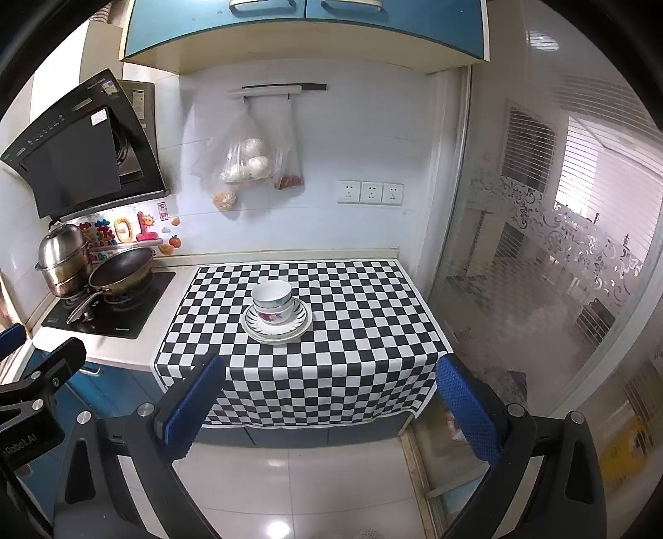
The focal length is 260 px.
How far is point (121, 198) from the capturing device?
715mm

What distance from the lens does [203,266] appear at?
1005mm

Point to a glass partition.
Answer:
[559, 270]

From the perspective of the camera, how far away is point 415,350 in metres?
0.690

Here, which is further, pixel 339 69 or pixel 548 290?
pixel 339 69

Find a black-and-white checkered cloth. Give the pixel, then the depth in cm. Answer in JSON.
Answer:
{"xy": [356, 331], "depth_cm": 75.1}

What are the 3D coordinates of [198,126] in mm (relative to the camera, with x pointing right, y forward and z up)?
(-484, 703, 560)

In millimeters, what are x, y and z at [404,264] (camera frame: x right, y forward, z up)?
(324, 1123, 77)

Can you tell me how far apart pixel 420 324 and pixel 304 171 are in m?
0.674

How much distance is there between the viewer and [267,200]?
922mm

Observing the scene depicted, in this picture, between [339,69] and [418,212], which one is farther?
[418,212]

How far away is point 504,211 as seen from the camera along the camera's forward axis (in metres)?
0.569

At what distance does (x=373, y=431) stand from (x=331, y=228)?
2.967 feet

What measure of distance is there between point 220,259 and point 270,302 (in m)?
0.525

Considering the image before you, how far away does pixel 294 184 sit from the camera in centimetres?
87.8

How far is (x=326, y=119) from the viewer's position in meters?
0.766

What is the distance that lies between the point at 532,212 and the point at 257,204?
0.912 metres

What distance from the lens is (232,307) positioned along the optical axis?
2.630 ft

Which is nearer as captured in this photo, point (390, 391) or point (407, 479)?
point (390, 391)
